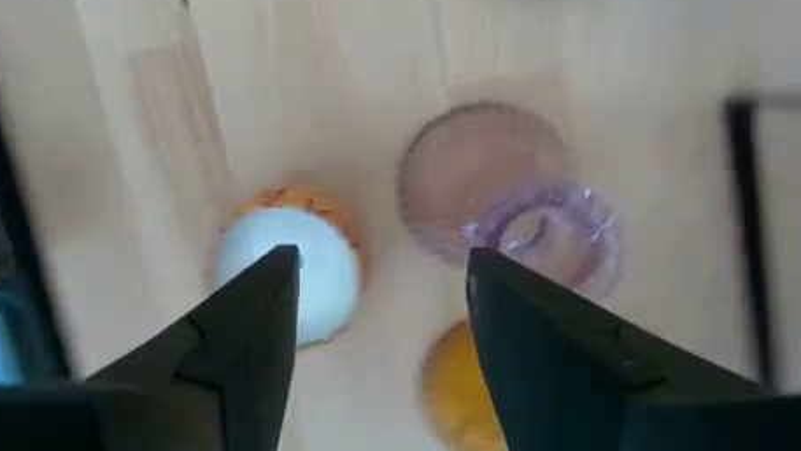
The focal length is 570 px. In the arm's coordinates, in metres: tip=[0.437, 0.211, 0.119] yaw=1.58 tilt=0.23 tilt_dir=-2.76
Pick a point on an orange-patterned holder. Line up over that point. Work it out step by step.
Orange-patterned holder: pixel (290, 214)
Going straight down, the gripper lands at: (389, 176)
Error right in the picture ≈ -0.036 m
Error up in the picture ≈ -0.010 m
Picture right, in the arm's axes = (cos(yaw), sin(yaw)) = (cos(1.58), sin(1.58)) = (-0.009, 1.000)
Picture up, in the arm's axes = (-sin(yaw), cos(yaw)) = (-1.000, -0.009)
Move = error right × picture right + error up × picture up = -0.036 × (-0.009, 1.000) + (-0.010) × (-1.000, -0.009) = (0.010, -0.036) m
New position = tip + move = (0.437, 0.211) + (0.010, -0.036) = (0.447, 0.175) m
Length of the move = √(0.010² + (-0.036)²) = 0.037 m
Already lined up (within 0.02 m)? 0.037 ≥ 0.02, so no
